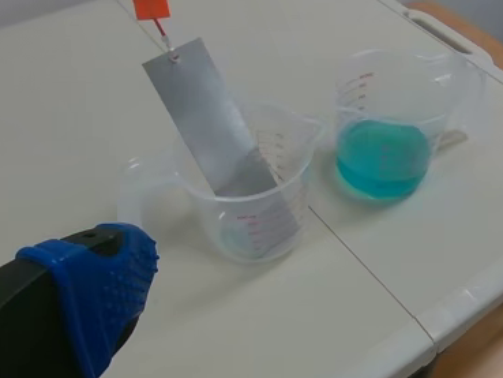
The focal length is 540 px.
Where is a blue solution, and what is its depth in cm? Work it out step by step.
Position in the image: (385, 156)
Edge pixels: (337, 159), (430, 159)
Span in the image = 430 − 337 = 93 px
Physical span ≈ 7.3 cm
Depth = focal length × physical span ÷ span in the image = 540 × 7.3 ÷ 93 = 42.4 cm
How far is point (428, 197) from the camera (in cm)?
43.7
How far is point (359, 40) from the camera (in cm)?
57.5
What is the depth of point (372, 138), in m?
0.396
